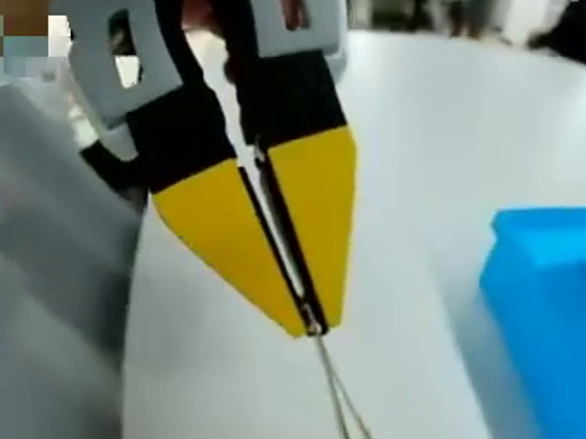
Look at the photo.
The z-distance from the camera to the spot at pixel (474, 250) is 22.6 cm.
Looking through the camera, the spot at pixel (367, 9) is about 230.7 cm away.
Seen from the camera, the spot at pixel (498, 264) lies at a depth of 17.6 cm.
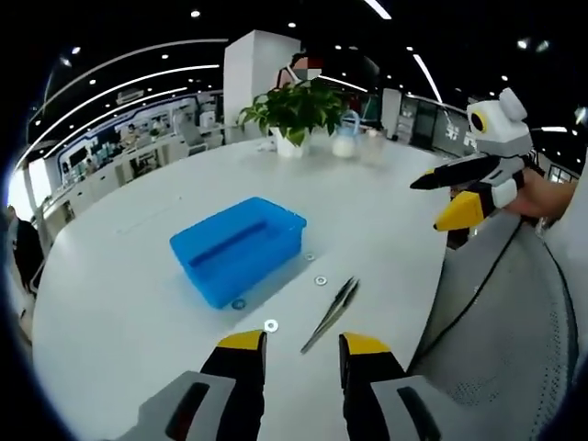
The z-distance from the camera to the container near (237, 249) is 29.7 cm.
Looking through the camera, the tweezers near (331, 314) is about 21.7 cm away.
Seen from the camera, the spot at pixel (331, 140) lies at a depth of 109.7 cm.
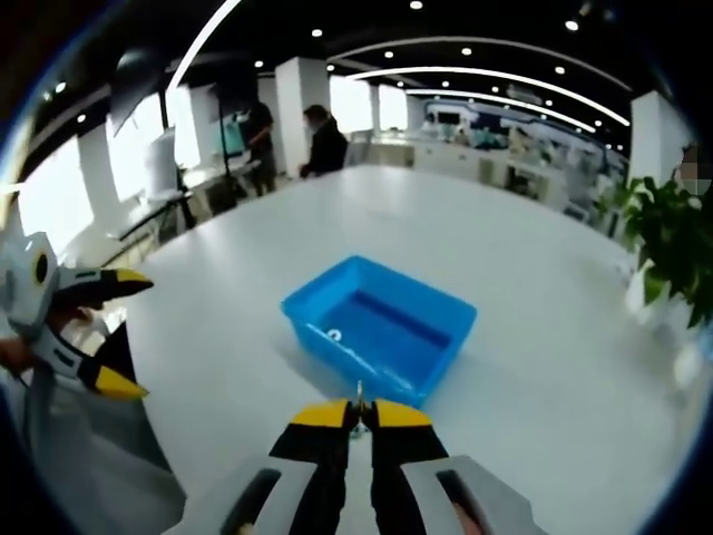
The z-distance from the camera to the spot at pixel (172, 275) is 39.8 cm.
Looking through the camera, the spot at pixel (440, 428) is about 17.9 cm away.
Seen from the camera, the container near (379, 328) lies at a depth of 27.8 cm.
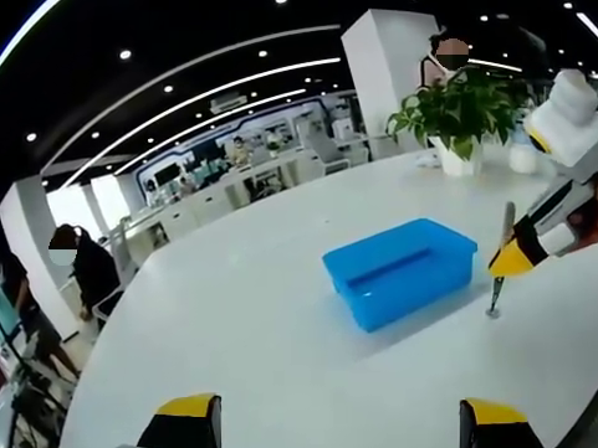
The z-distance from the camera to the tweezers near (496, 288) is 20.6 cm.
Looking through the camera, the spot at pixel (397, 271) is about 34.8 cm away.
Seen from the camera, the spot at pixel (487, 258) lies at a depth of 30.4 cm.
